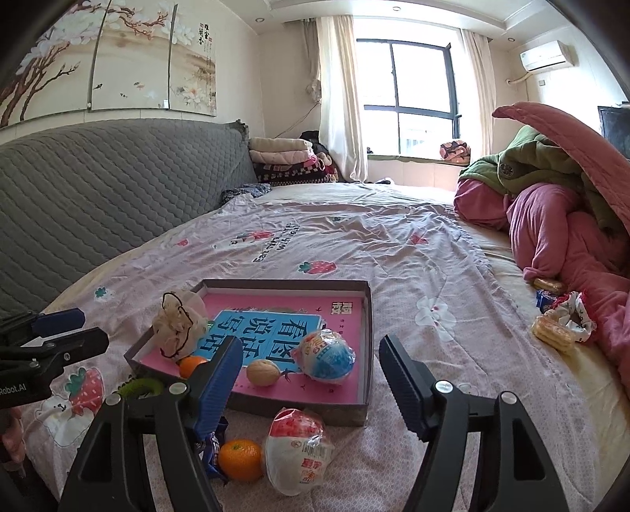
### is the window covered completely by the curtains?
no, they're open

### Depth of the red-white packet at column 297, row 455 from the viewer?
Looks like 12.8 cm.

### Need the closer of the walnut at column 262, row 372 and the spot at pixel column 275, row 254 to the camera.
It's the walnut at column 262, row 372.

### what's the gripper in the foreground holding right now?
nothing, jaws are open

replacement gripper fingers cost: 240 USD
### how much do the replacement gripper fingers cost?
240 USD

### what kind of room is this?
a bedroom

